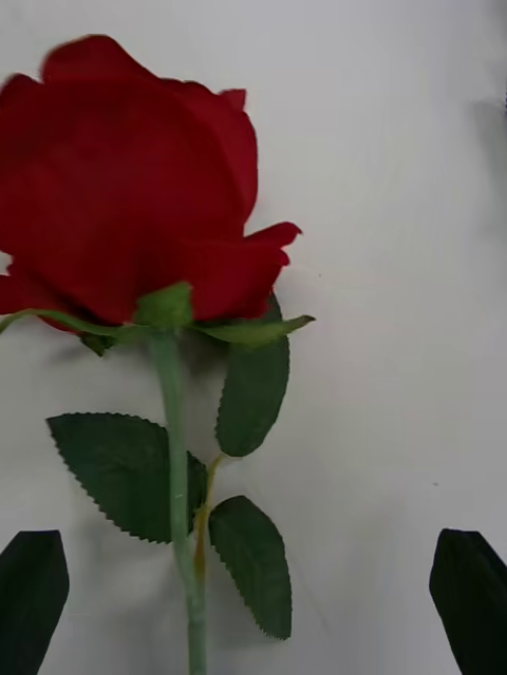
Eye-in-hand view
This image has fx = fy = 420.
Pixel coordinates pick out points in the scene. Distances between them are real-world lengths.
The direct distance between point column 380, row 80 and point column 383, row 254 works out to 10 cm.
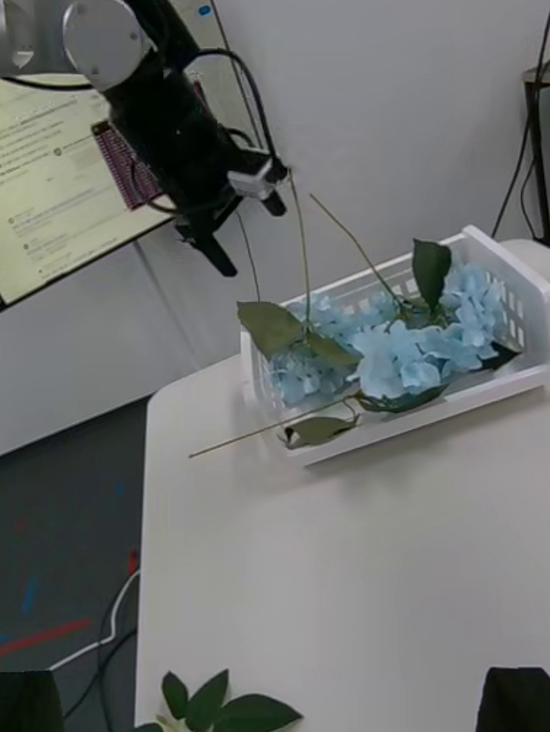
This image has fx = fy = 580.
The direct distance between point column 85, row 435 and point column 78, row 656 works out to 124 cm.
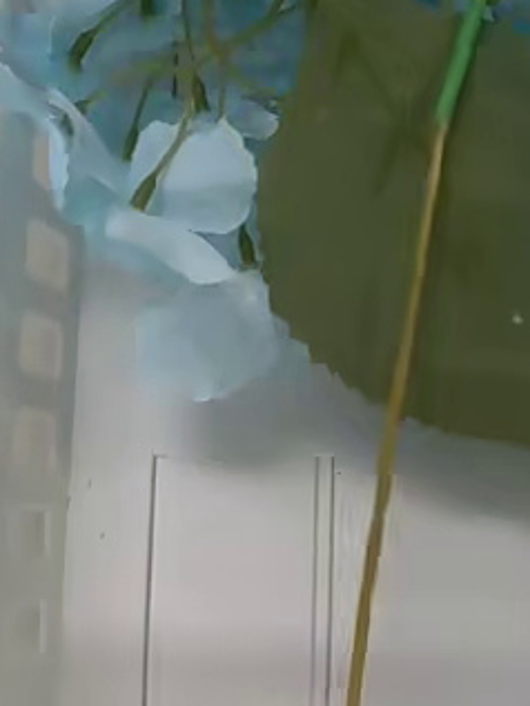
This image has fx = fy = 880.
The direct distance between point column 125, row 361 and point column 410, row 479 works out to 9 cm.
